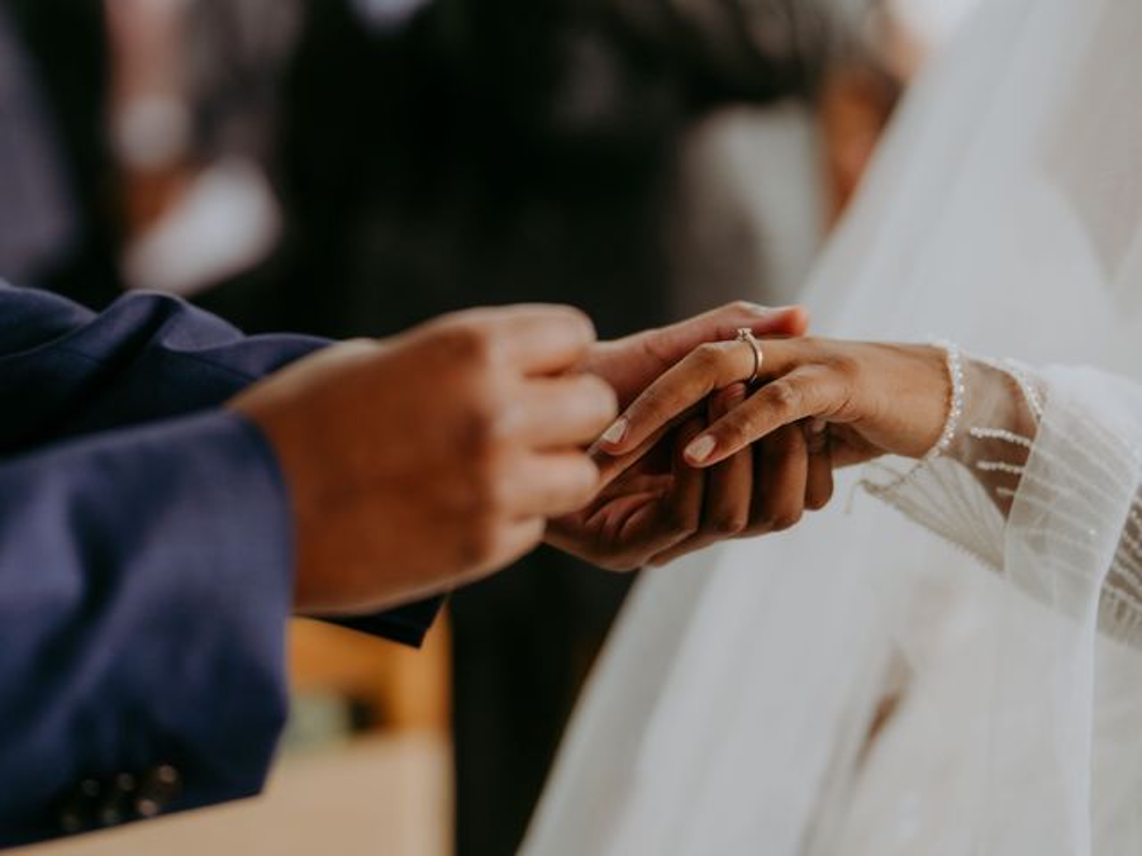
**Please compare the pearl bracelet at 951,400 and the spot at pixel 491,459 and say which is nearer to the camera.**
It's the spot at pixel 491,459.

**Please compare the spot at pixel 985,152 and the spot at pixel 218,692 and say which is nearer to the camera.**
It's the spot at pixel 218,692.

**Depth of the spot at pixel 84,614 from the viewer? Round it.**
The camera is 27 in from the spot at pixel 84,614.

